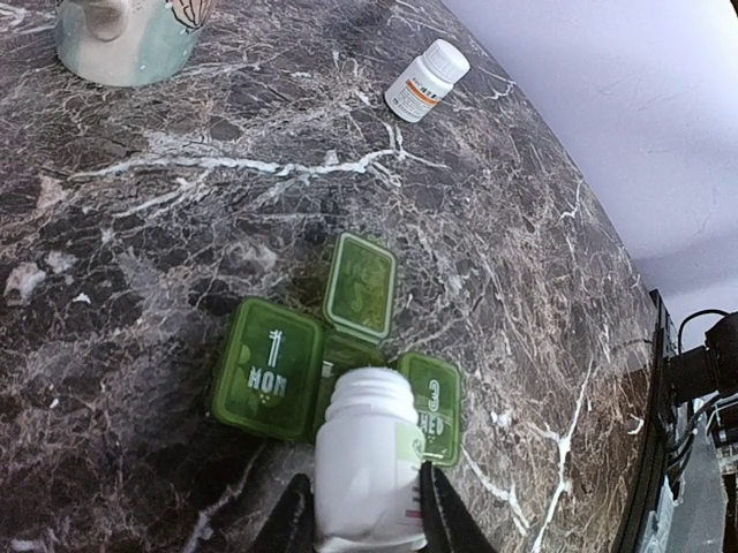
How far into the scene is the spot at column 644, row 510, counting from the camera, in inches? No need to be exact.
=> 10 in.
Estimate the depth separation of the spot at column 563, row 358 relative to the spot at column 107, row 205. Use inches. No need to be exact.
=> 5 in.
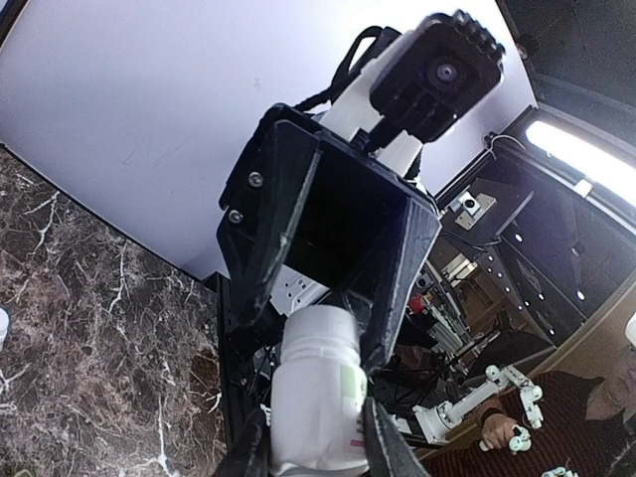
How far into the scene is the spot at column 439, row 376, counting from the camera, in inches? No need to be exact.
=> 145 in.
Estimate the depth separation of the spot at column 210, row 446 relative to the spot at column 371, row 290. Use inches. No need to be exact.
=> 10 in.
